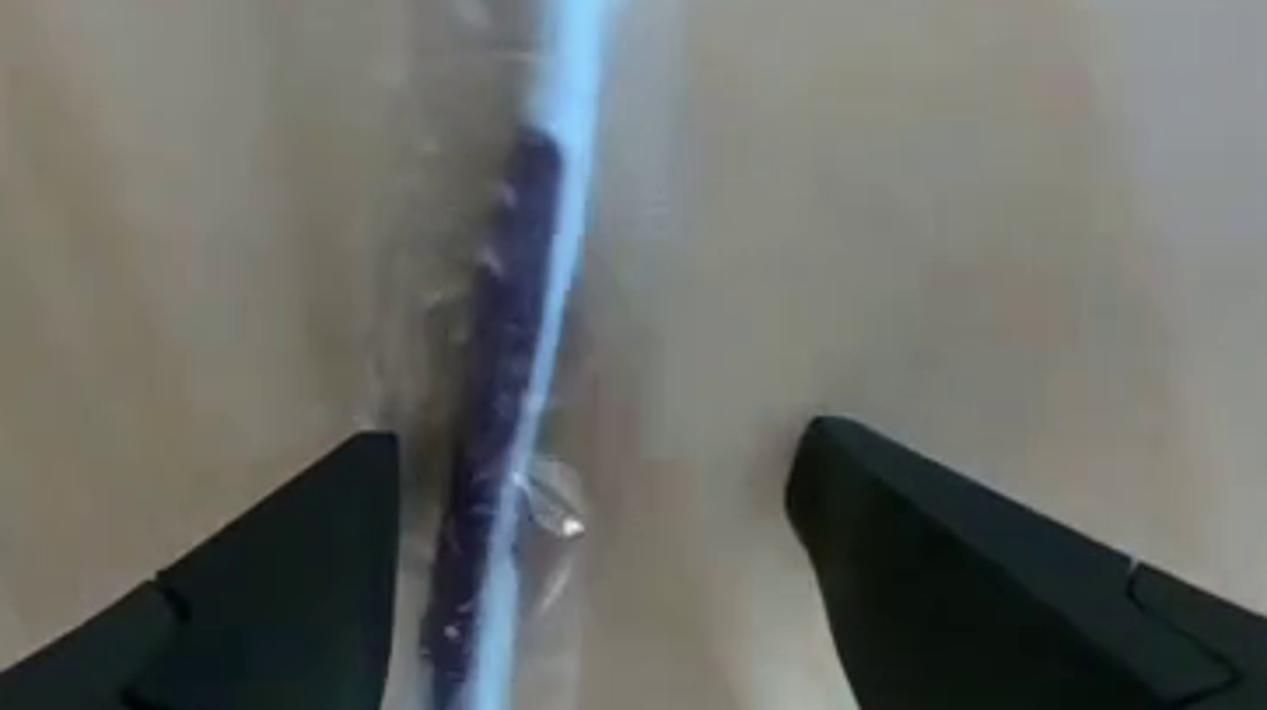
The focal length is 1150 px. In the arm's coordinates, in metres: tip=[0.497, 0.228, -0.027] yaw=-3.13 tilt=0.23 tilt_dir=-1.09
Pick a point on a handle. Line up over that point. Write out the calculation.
Handle: at (456, 547)
Spot straight below the gripper: (633, 474)
Error right in the picture ≈ -0.018 m
Error up in the picture ≈ -0.008 m
Picture right, in the arm's axes = (cos(yaw), sin(yaw)) = (cos(-3.13), sin(-3.13)) = (-1.000, -0.012)
Picture up, in the arm's axes = (-sin(yaw), cos(yaw)) = (0.012, -1.000)
Move = error right * picture right + error up * picture up = -0.018 * (-1.000, -0.012) + (-0.008) * (0.012, -1.000) = (0.018, 0.008) m
Goal = tip + move = (0.497, 0.228) + (0.018, 0.008) = (0.515, 0.236) m
Distance to move = sqrt(0.018^2 + 0.008^2) = 0.01970 m
Lined up before moving (within 0.02 m)? 0.01970 < 0.02, so yes
